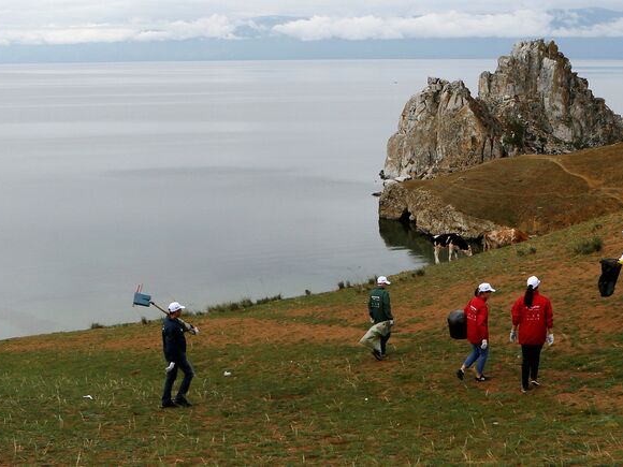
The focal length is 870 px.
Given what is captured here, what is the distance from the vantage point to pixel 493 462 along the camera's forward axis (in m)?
14.0

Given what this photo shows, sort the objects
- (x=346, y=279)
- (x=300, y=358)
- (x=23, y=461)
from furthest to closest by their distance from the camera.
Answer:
(x=346, y=279) → (x=300, y=358) → (x=23, y=461)

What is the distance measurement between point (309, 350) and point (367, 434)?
29.1ft

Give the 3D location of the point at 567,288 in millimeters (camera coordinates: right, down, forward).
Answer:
(8177, 1749, 27865)

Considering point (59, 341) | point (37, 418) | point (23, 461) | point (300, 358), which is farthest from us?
point (59, 341)

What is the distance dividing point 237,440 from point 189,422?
1788 mm

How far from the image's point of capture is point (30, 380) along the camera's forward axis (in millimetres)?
23494

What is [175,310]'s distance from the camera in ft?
60.2

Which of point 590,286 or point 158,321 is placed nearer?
point 590,286

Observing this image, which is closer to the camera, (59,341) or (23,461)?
(23,461)

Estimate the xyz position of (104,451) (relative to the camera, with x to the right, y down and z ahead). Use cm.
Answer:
(-367, 387, 1552)

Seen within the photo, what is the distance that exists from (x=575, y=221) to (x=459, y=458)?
51464mm

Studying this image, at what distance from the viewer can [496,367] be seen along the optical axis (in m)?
20.5

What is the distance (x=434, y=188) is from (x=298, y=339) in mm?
53618

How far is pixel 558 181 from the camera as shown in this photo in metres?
68.7

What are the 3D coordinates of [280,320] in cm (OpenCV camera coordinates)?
(-112, 318, 3194)

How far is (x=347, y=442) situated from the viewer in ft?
52.5

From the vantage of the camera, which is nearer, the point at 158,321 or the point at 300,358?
the point at 300,358

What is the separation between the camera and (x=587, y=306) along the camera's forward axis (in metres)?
25.0

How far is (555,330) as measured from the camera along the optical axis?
2316 cm

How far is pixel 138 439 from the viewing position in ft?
53.7

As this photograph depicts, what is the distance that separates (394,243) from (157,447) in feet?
190

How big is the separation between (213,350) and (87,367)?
380 cm
